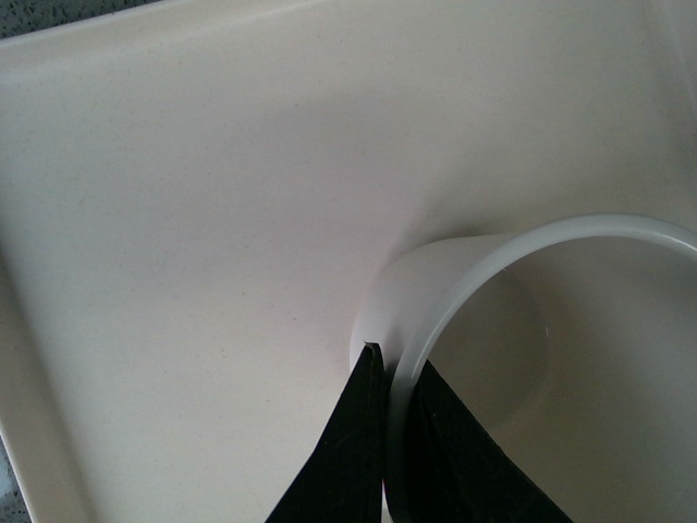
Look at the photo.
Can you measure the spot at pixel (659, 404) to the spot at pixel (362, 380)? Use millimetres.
About 94 millimetres, straight-line.

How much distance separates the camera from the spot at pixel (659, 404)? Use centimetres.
12.0 centimetres, roughly.

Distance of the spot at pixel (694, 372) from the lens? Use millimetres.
That's 111 millimetres.

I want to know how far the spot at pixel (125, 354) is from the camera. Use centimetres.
15.9 centimetres, roughly.

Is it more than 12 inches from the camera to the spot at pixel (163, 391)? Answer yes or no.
No.

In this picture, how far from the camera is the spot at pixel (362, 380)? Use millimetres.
About 83 millimetres from the camera.

